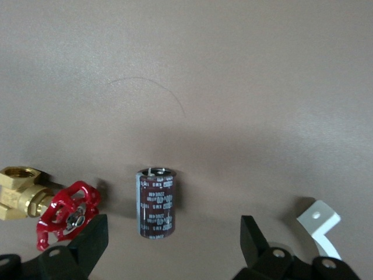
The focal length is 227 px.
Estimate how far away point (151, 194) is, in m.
0.159
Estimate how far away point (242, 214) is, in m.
0.191
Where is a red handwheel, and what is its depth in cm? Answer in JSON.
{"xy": [63, 213], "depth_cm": 14.6}
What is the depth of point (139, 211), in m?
0.165
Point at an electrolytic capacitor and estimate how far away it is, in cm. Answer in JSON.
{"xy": [155, 202], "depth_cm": 16.0}
